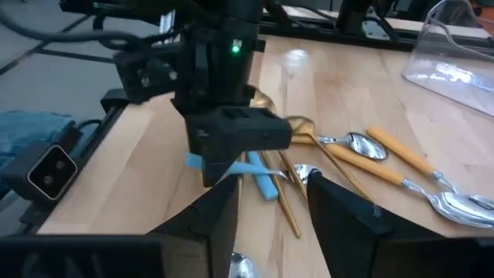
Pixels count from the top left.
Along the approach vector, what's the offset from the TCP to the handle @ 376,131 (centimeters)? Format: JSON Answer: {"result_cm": 23.0}
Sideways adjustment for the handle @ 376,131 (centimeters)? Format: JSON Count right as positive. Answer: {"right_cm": 16.5}
